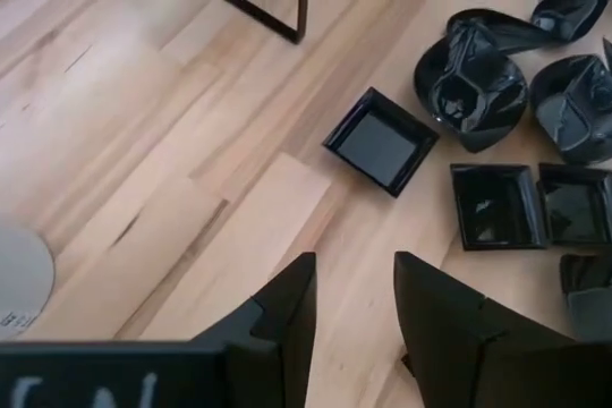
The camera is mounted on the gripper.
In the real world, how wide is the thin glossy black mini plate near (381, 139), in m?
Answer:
Probably around 0.061 meters.
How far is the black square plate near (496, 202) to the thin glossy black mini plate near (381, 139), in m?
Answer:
Looks like 0.093 meters.
